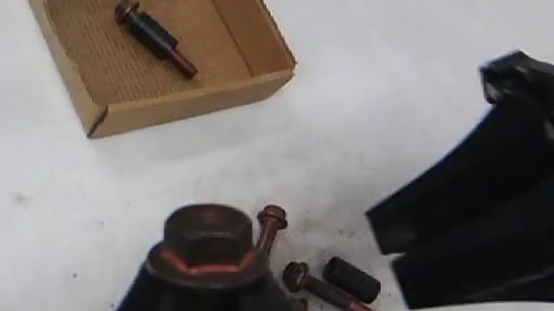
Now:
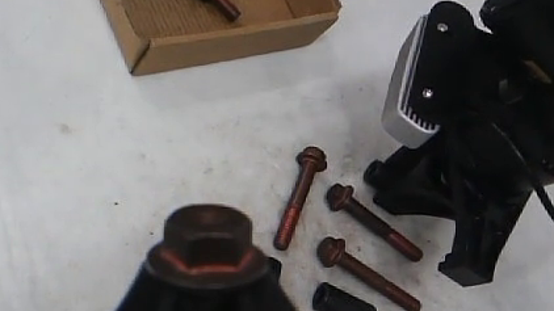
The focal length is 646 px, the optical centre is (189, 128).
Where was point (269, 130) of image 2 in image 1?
[229, 189]
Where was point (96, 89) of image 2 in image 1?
[52, 155]
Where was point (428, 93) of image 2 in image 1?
moved
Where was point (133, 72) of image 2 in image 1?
[90, 136]
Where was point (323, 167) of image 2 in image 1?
[284, 225]
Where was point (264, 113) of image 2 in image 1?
[224, 171]
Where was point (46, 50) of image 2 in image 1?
[0, 117]
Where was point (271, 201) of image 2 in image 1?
hidden
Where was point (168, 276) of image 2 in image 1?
on the gripper
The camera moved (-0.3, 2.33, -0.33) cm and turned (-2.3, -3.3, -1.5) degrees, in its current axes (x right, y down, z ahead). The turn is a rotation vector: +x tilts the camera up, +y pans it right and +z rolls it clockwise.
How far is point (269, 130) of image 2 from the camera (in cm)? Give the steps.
Same point in image 1: (229, 189)
Lens distortion: small
Corrected for the turn = (229, 189) rotated by (2.3, 3.3, 1.5) degrees = (265, 165)
Disparity in y = 165 - 130 = 35 px
Pixels from centre = 165 - 128 = 37 px
Depth = (focal length * move down - pixels from centre * move ahead) / disparity = (646 * 2.33 - 37 * (-0.33)) / 35 = (1505.18 - (-12.21)) / 35 = 1517.39 / 35 = 43.4 cm
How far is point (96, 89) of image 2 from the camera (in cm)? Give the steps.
Same point in image 1: (52, 155)
Lens distortion: small
Corrected for the turn = (52, 155) rotated by (2.3, 3.3, 1.5) degrees = (90, 126)
Disparity in y = 126 - 89 = 37 px
Pixels from centre = 126 - 128 = -2 px
Depth = (focal length * move down - pixels from centre * move ahead) / disparity = (646 * 2.33 - (-2) * (-0.33)) / 37 = (1505.18 - 0.66) / 37 = 1504.52 / 37 = 40.7 cm
